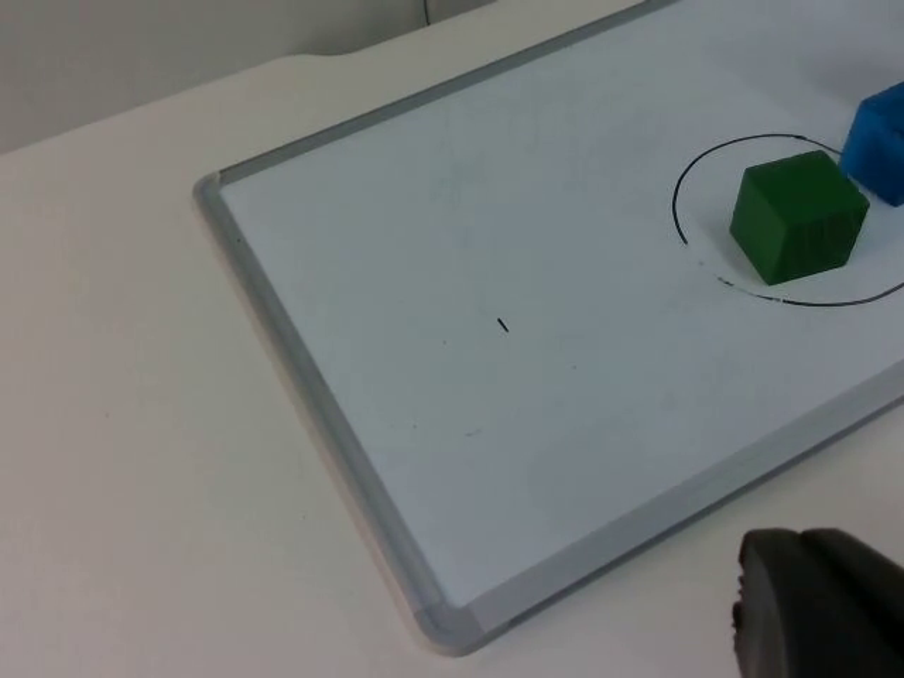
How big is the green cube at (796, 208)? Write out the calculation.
Physical size ≈ 6.7 cm
Opposite edges: (784, 160), (814, 273)
Size in the image = sqrt((814 - 784)^2 + (273 - 160)^2) = 117 px
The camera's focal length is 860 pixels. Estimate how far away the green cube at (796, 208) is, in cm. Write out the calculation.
Distance from the camera = focal length * physical size / size in the image = 860 * 6.7 / 117 = 49.2 cm
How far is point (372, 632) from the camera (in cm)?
40.2
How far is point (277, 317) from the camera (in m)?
0.536
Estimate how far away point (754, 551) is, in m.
0.116
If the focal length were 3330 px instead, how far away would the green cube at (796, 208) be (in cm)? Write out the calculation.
Distance from the camera = focal length * physical size / size in the image = 3330 * 6.7 / 117 = 190.7 cm
